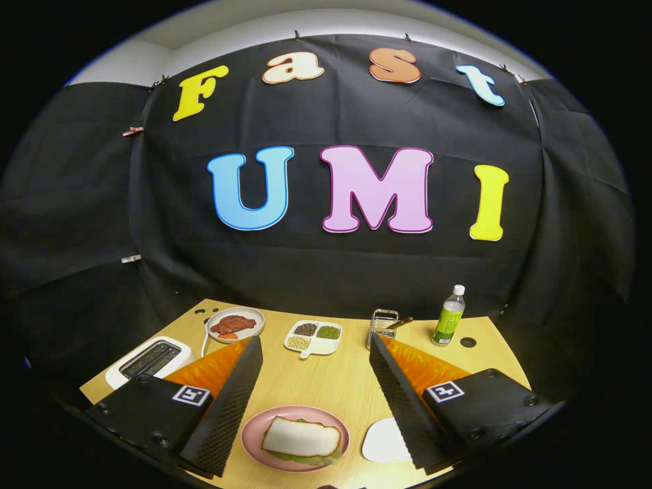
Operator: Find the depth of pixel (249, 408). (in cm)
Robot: 32.8 centimeters
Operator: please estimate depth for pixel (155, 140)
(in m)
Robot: 0.698 meters
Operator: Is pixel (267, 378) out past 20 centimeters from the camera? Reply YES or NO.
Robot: YES
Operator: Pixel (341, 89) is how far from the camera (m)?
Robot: 0.569 meters
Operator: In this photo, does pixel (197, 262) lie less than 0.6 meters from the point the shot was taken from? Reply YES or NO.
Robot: NO
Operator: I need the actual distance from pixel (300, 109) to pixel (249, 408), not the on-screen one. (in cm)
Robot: 96.1 centimeters
